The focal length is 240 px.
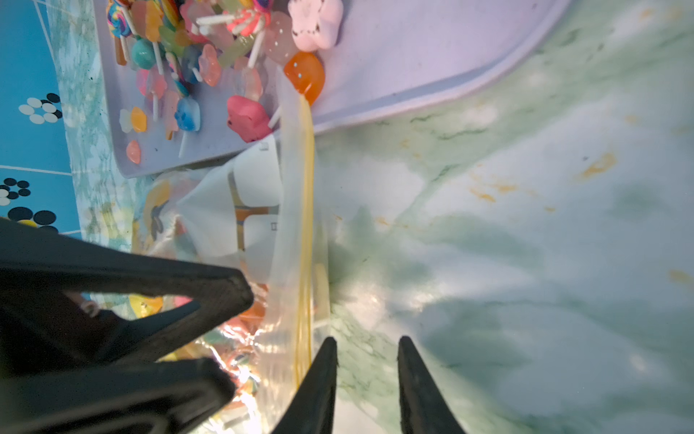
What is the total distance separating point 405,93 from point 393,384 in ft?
0.39

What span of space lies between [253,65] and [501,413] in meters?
0.18

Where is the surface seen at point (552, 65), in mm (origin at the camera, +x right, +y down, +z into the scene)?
(57, -41, 72)

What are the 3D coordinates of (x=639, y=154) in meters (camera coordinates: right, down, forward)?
(0.075, -0.014, 0.064)

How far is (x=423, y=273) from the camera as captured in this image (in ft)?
0.33

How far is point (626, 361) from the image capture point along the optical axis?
6.9 cm

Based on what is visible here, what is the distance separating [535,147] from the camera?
7.6 cm

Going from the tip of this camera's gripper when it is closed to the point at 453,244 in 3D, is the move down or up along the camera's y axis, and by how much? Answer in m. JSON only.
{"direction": "up", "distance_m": 0.039}

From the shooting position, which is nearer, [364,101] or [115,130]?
[364,101]

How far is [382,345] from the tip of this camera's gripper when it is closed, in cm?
2.2

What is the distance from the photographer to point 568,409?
7.7 centimetres

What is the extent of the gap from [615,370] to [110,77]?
42.3cm

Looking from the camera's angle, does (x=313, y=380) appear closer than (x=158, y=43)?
Yes

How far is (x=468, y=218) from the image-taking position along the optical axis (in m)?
0.09

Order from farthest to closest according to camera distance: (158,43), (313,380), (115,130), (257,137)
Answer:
(115,130) > (158,43) > (257,137) > (313,380)

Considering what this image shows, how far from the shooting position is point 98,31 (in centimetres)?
24.8

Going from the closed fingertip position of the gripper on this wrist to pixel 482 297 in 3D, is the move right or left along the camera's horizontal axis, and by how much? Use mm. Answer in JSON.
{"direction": "right", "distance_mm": 44}

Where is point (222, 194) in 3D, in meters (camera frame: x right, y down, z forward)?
(-0.058, -0.007, 0.102)

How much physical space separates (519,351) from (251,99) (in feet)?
0.53

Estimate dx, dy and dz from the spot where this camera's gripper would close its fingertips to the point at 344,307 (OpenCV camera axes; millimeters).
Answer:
(-9, -5, 28)

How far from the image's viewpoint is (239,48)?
12.4 centimetres

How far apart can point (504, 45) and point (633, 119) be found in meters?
0.04

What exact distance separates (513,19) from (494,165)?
4.1 cm

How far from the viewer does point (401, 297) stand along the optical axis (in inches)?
4.16

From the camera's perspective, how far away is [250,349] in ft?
0.40

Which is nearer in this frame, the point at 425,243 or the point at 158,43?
the point at 425,243

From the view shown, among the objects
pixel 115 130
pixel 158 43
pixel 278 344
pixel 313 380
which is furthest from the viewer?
pixel 115 130
